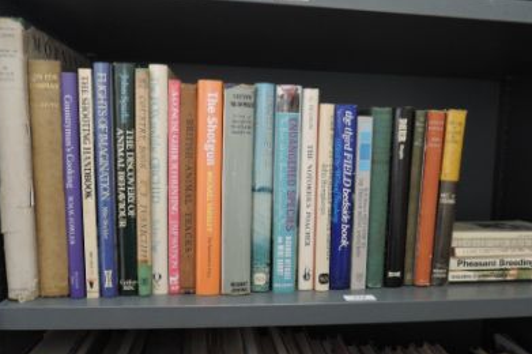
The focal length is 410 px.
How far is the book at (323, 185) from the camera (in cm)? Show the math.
Opposite edges: (326, 103), (320, 290)
True size ≈ 28.7 cm
Size in pixels = sqrt((326 - 320)^2 + (290 - 103)^2) = 187 px
Distance from the camera = focal length * true size / size in pixels = 410 * 28.7 / 187 = 62.9 cm
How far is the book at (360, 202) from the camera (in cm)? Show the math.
Opposite edges: (365, 115), (357, 290)
True size ≈ 27.5 cm
Size in pixels = sqrt((365 - 357)^2 + (290 - 115)^2) = 175 px
Distance from the camera = focal length * true size / size in pixels = 410 * 27.5 / 175 = 64.4 cm
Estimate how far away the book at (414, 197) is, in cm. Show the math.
Opposite edges: (420, 110), (408, 285)
True size ≈ 28.2 cm
Size in pixels = sqrt((420 - 408)^2 + (285 - 110)^2) = 175 px
Distance from the camera = focal length * true size / size in pixels = 410 * 28.2 / 175 = 66.1 cm
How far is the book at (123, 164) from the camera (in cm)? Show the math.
Opposite edges: (123, 62), (126, 295)
True size ≈ 33.0 cm
Size in pixels = sqrt((126 - 123)^2 + (295 - 62)^2) = 233 px
Distance from the camera = focal length * true size / size in pixels = 410 * 33.0 / 233 = 58.1 cm
